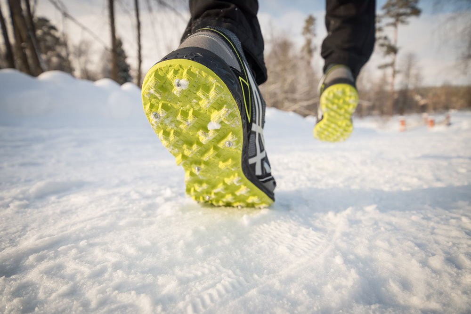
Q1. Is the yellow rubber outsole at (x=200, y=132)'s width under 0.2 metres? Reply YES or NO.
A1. YES

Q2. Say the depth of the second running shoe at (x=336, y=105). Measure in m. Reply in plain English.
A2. About 0.641 metres.

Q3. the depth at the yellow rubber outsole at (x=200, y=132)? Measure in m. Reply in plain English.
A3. The camera is 0.346 metres from the yellow rubber outsole at (x=200, y=132).

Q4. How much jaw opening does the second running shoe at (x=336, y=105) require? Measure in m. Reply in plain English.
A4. Maybe 0.091 metres.

